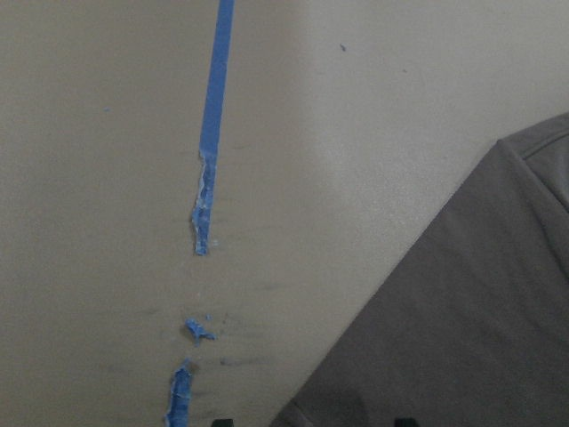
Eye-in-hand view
more remote of pixel (x=25, y=124) and pixel (x=83, y=358): pixel (x=25, y=124)
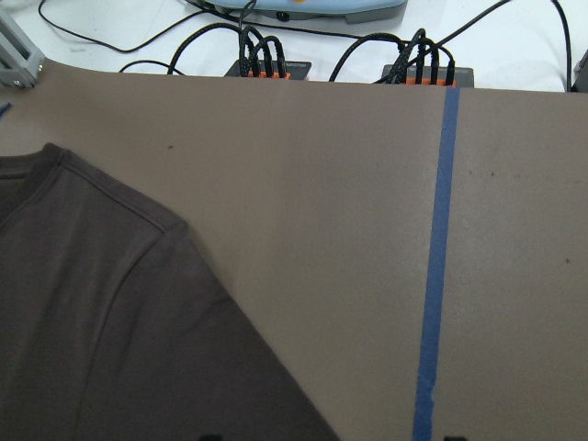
more remote of pixel (x=331, y=402) and pixel (x=209, y=295): pixel (x=209, y=295)
